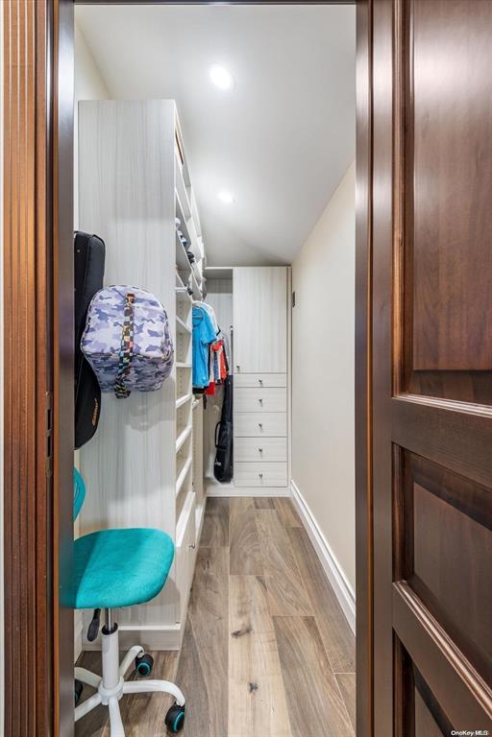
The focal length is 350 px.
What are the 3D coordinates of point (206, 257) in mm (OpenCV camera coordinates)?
(-394, -1098, 3439)

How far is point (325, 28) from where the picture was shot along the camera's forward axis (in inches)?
47.8

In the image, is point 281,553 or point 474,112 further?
point 281,553

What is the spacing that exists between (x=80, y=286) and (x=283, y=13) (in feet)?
3.83

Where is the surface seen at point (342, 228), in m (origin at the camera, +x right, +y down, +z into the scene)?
(0.53, -0.76, 1.90)

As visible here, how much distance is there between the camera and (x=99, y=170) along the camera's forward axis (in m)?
1.47

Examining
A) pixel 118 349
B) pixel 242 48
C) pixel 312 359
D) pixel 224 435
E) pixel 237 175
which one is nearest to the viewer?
pixel 118 349

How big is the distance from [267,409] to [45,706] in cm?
288

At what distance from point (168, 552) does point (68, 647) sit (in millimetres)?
593

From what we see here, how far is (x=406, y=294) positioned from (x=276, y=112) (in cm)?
151

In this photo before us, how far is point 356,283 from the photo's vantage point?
715mm

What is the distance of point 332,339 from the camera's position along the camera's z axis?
82.4 inches

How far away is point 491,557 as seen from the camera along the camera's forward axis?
39 centimetres

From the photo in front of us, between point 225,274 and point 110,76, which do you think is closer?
point 110,76

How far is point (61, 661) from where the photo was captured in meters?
0.62

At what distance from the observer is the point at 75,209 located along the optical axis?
1477mm

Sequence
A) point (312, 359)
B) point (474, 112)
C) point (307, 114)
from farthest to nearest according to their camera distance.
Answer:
point (312, 359) → point (307, 114) → point (474, 112)

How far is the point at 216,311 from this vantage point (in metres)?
3.77

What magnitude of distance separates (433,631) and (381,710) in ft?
0.92

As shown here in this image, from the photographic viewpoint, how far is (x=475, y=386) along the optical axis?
1.37ft

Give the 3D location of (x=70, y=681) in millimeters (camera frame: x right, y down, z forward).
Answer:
(-336, 600, 666)

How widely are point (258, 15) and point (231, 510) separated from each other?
309 cm
